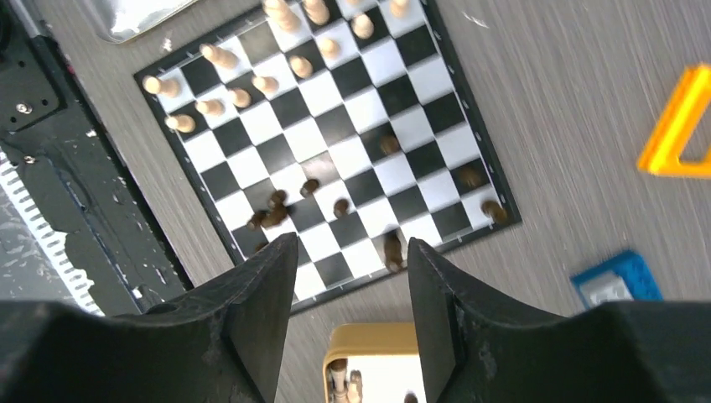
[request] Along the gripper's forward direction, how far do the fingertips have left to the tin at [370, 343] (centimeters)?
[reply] 4 cm
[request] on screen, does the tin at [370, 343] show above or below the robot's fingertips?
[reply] Below
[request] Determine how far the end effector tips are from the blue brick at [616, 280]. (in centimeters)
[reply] 31 cm
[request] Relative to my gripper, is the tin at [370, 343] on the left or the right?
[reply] Right
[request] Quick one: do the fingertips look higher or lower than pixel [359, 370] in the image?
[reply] Higher
